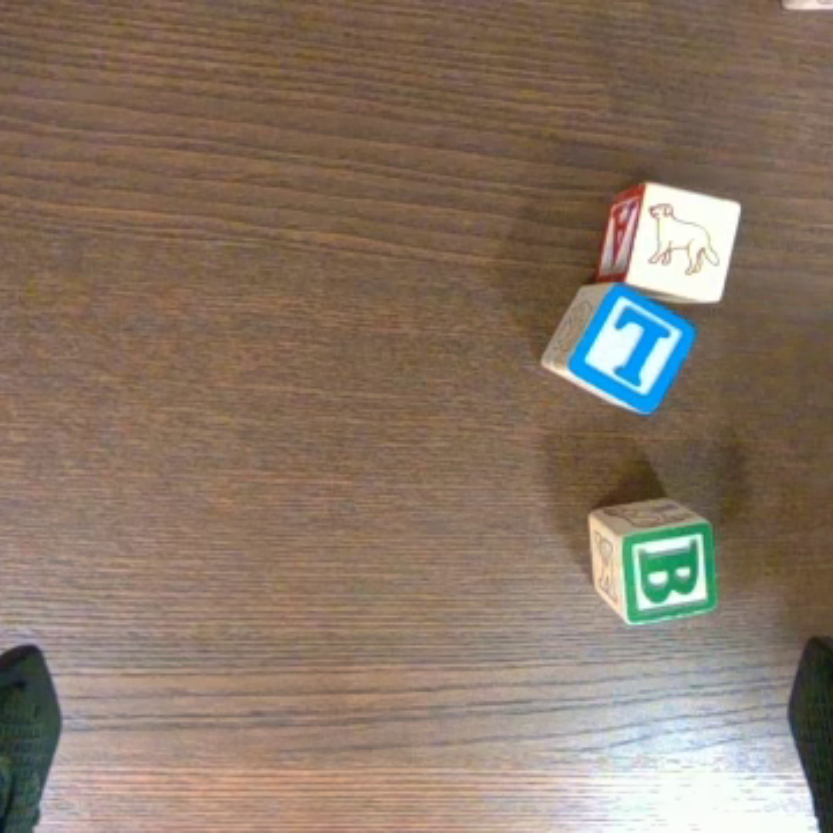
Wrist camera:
(1) Is the green-lettered block at (651, 540) less than 30 cm from the gripper's fingertips?
[A] Yes
[B] No
Solution: [A]
